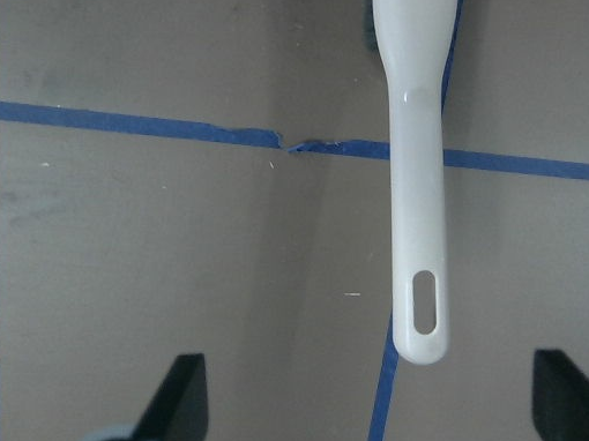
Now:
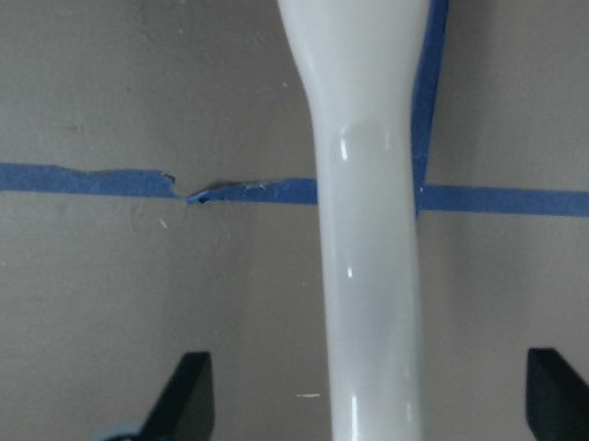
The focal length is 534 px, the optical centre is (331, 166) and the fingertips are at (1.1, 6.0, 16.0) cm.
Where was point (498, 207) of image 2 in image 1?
[483, 165]
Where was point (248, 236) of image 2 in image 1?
[324, 176]
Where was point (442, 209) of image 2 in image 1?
[448, 165]
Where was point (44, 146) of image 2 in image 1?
[204, 110]
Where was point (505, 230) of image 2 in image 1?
[487, 181]
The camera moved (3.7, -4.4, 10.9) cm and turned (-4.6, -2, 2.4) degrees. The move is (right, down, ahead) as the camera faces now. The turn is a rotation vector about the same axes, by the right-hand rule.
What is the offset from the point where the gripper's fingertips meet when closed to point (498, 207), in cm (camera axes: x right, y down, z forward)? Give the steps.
Same point in image 1: (483, 165)
Lens distortion: small
Without the rotation = (483, 165) rotated by (4.6, 2, -2.4) degrees = (503, 115)
Disparity in y = 115 − 207 = -92 px
Pixels from centre = 115 − 166 = -51 px
Depth = (focal length × move down − pixels from centre × move ahead) / disparity = (534 × (-4.4) − (-51) × 10.9) / (-92) = (-2349.6 − (-555.9)) / (-92) = -1793.7 / (-92) = 19.5 cm
Right of the camera = (x − centre x) × depth / focal length = (498 − 331) × 19.5 / 534 = 6.1 cm
Down from the camera = (y − centre y) × depth / focal length = (207 − 166) × 19.5 / 534 = 1.5 cm
From the fingertips = (right, down, depth) − fingertips = (6.1, 1.5, 19.5) − (1.1, 6.0, 16.0) = (5.0, -4.5, 3.5) cm
Would closing now pinch that exact spot? no
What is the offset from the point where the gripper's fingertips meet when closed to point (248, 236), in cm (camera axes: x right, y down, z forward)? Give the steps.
Same point in image 1: (324, 176)
Lens distortion: small
Without the rotation = (324, 176) rotated by (4.6, 2, -2.4) degrees = (342, 133)
Disparity in y = 133 − 236 = -103 px
Pixels from centre = 133 − 166 = -33 px
Depth = (focal length × move down − pixels from centre × move ahead) / disparity = (534 × (-4.4) − (-33) × 10.9) / (-103) = (-2349.6 − (-359.7)) / (-103) = -1989.9 / (-103) = 19.3 cm
Right of the camera = (x − centre x) × depth / focal length = (248 − 331) × 19.3 / 534 = -3.0 cm
Down from the camera = (y − centre y) × depth / focal length = (236 − 166) × 19.3 / 534 = 2.5 cm
From the fingertips = (right, down, depth) − fingertips = (-3.0, 2.5, 19.3) − (1.1, 6.0, 16.0) = (-4.1, -3.5, 3.3) cm
Would closing now pinch that exact spot? no
